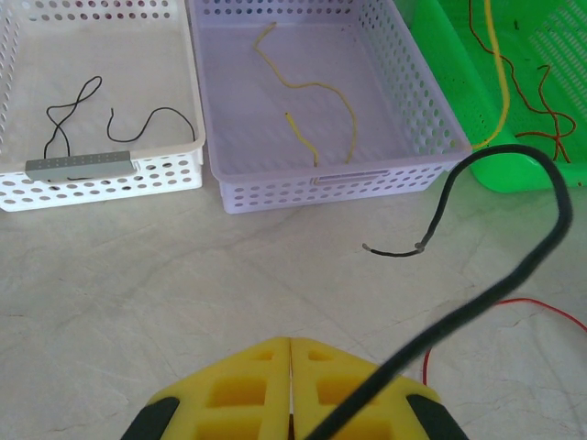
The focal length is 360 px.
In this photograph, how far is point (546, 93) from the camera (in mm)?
527

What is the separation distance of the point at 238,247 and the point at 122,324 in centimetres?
12.5

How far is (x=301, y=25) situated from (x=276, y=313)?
1.412ft

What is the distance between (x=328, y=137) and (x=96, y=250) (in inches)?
11.25

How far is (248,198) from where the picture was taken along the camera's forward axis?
13.75 inches

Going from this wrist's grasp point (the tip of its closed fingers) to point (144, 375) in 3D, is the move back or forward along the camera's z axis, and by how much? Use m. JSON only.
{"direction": "forward", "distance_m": 0.206}

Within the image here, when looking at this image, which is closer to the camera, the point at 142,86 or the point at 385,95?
the point at 142,86

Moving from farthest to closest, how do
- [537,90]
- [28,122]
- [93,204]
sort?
[537,90], [28,122], [93,204]

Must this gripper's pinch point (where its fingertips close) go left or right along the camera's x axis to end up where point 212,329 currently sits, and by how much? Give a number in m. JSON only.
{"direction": "left", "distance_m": 0.069}

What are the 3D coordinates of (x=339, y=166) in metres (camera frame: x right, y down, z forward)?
(0.046, -0.049, 0.324)

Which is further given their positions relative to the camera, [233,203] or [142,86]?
[142,86]

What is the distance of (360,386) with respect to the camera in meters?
0.069

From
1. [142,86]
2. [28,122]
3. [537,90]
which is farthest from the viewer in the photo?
[537,90]

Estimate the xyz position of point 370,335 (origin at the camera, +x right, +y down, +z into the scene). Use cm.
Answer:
(7.7, 10.7, 33.9)

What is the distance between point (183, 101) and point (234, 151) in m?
0.096

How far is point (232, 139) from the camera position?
1.383 ft

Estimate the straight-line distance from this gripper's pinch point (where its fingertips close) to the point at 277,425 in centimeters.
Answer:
3.7

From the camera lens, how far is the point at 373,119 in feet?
1.525

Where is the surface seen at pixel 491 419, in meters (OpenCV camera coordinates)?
(0.180, 0.176, 0.317)

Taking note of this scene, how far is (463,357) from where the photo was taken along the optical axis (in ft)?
1.113

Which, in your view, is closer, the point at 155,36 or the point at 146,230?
the point at 146,230

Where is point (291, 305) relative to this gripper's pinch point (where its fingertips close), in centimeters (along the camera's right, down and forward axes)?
(0.2, 4.5, 24.9)

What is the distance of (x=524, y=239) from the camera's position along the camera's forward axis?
411mm

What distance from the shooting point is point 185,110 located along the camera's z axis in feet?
1.417

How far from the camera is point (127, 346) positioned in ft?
1.009

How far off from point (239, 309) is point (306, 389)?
0.277 m

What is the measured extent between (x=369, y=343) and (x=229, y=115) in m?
0.302
